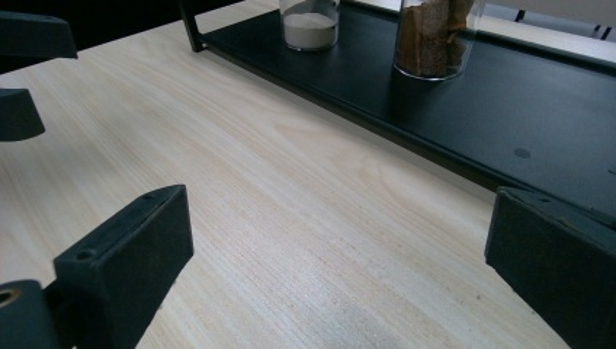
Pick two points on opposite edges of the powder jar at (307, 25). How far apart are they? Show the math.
True size ≈ 5.5 cm
Edges: (282, 25), (337, 25)
Size in pixels = 337 − 282 = 55 px
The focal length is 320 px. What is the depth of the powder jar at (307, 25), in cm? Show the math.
Depth = focal length × true size ÷ size in pixels = 320 × 5.5 ÷ 55 = 32.0 cm
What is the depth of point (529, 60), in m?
0.289
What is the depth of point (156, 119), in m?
0.260
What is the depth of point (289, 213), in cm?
18.7
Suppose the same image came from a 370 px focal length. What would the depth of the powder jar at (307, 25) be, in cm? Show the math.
Depth = focal length × true size ÷ size in pixels = 370 × 5.5 ÷ 55 = 37.0 cm
